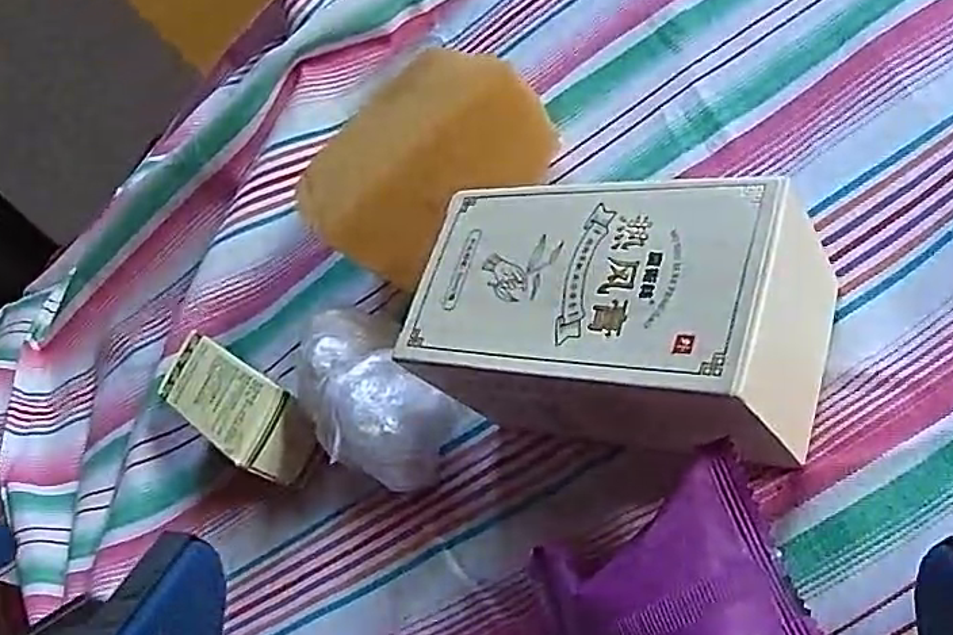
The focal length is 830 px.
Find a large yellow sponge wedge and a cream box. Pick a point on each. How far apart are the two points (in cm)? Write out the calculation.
Large yellow sponge wedge: at (455, 119), depth ≈ 25.3 cm
Cream box: at (643, 314), depth ≈ 17.5 cm
Gap in the image plane ≈ 7.7 cm
Depth gap = 25.3 - 17.5 = 7.8 cm
Total distance = √(gap in the image plane² + depth gap²) = √(7.7² + 7.8²) = 11.0 cm
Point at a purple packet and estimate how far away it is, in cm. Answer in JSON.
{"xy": [696, 596], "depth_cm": 16.0}
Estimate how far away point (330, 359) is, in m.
0.242
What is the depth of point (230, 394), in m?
0.272
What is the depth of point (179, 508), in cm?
30.7
